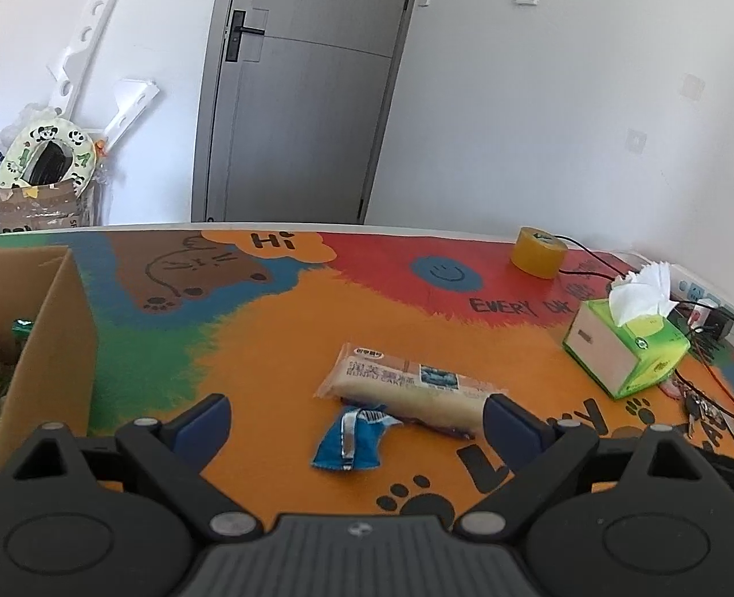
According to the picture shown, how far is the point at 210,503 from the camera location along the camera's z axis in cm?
6.4

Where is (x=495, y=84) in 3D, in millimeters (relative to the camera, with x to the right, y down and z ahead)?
(419, -694, 1219)

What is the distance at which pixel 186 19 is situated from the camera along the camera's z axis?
1.363 metres

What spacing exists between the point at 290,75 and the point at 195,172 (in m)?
0.604

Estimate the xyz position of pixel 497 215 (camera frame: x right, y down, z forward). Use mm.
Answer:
(404, -256, 1262)

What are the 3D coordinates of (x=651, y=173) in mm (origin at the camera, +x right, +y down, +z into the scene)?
(629, -274, 760)

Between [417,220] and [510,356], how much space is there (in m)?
1.362

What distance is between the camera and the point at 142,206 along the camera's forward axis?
1.731 m

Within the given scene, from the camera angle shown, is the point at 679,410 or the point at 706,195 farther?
the point at 706,195

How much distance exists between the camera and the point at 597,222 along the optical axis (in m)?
0.917

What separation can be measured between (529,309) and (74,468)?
0.508 m

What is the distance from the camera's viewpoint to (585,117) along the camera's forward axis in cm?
91.5

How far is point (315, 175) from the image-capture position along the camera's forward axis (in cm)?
199.7

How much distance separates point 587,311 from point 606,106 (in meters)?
0.742

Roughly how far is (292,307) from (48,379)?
25.9 cm

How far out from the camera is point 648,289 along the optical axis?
388mm

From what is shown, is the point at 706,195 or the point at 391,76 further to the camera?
the point at 391,76

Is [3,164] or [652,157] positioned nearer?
[652,157]

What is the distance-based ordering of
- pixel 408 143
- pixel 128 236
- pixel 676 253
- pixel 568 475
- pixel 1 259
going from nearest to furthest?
1. pixel 568 475
2. pixel 1 259
3. pixel 128 236
4. pixel 676 253
5. pixel 408 143

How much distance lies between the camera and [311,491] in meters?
0.238

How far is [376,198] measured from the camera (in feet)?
6.775

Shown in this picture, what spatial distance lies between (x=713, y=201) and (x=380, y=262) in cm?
69.8

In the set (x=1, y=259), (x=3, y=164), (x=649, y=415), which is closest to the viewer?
(x=1, y=259)
